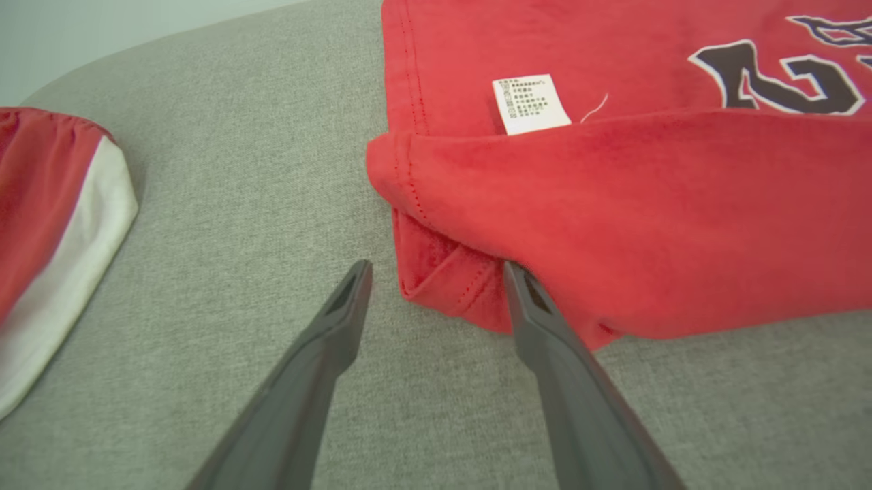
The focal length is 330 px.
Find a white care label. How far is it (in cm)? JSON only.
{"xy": [528, 103], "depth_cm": 13.5}
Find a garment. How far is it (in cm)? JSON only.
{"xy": [679, 206], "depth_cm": 11.0}
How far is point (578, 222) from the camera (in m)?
0.106
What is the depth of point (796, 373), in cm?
10.0
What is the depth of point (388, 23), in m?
0.197
